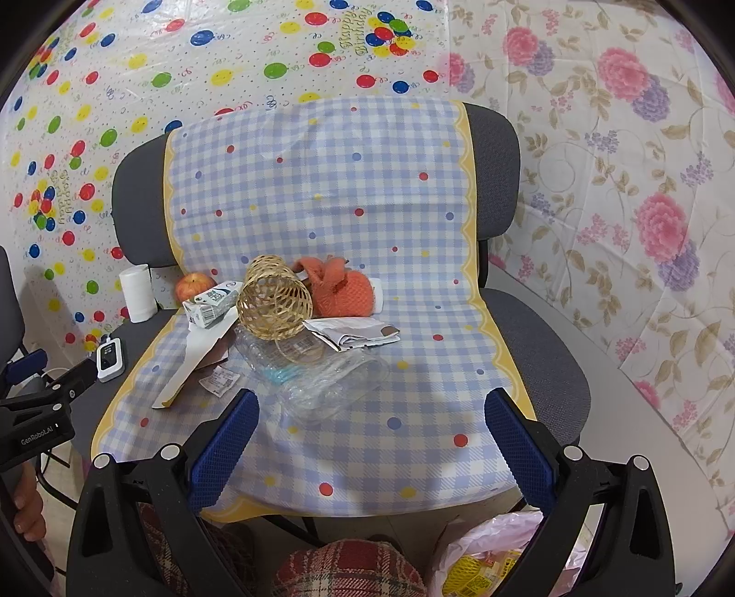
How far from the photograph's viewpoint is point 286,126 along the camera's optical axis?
380mm

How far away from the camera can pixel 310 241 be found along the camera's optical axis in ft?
1.52

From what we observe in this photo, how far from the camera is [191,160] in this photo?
38.0 centimetres

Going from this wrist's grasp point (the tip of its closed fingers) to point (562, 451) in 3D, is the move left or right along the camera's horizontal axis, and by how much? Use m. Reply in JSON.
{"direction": "right", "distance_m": 0.056}

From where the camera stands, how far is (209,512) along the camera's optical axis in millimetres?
215

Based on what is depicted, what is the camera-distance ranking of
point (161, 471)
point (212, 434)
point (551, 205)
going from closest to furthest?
1. point (161, 471)
2. point (212, 434)
3. point (551, 205)

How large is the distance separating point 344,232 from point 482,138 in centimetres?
30.5

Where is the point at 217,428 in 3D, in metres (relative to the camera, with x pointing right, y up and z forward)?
(-0.050, -0.037, 0.077)

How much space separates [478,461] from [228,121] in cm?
61.5

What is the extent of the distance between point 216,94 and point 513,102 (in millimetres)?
656

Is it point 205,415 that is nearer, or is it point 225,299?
point 205,415

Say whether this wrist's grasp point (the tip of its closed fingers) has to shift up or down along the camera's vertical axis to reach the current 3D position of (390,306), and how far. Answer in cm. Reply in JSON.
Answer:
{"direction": "up", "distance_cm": 4.9}

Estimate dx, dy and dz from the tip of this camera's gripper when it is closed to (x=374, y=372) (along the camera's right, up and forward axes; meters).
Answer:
(0.003, -0.034, 0.210)

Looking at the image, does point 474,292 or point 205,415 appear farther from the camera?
point 474,292

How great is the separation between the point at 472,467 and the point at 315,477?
0.517 feet

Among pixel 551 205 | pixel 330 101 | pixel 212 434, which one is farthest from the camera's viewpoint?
pixel 551 205

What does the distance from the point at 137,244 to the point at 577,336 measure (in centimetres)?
93.9

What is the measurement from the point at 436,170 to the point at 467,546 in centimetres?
61.0

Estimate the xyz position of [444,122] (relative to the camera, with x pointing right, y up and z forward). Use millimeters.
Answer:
(129, 335, 402)

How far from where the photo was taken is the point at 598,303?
414mm

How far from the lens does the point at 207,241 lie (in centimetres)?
44.5

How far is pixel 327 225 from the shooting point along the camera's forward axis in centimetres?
45.8

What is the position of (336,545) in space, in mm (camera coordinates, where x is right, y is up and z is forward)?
(-34, -228, 208)

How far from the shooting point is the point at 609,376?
405 millimetres

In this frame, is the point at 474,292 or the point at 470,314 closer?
the point at 470,314

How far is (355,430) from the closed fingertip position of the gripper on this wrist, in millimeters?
166

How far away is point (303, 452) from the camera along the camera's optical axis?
0.833 ft
